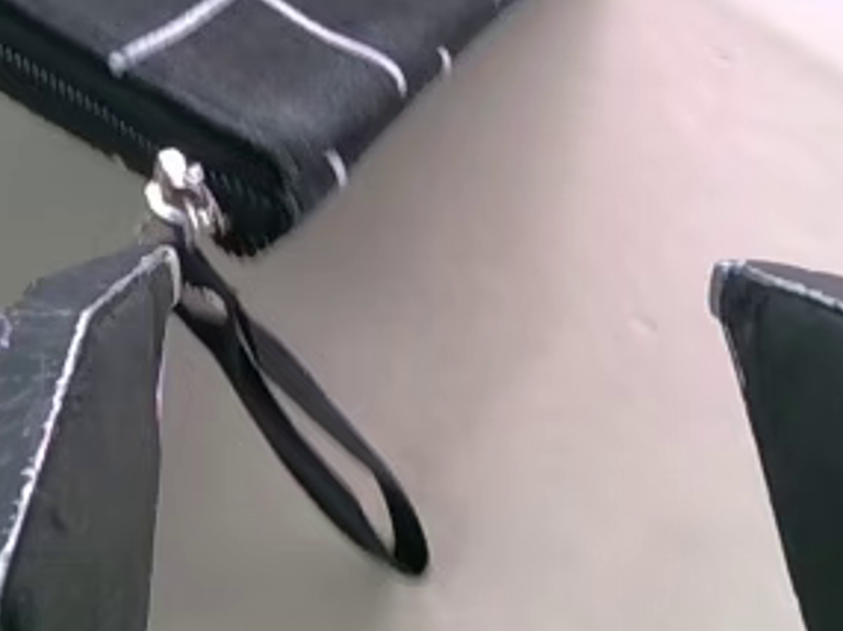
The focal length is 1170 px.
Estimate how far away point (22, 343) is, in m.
0.074
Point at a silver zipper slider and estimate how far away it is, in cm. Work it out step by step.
Pixel: (181, 199)
Endpoints: (160, 156), (199, 239)
Apparent span = sqrt((199 - 160)**2 + (239 - 156)**2) = 92 px
Actual span ~ 1.0 cm
Distance from the camera = focal length * actual span / apparent span = 1170 * 1.0 / 92 = 12.7 cm
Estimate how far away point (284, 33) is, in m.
0.156
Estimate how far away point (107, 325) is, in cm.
7.8
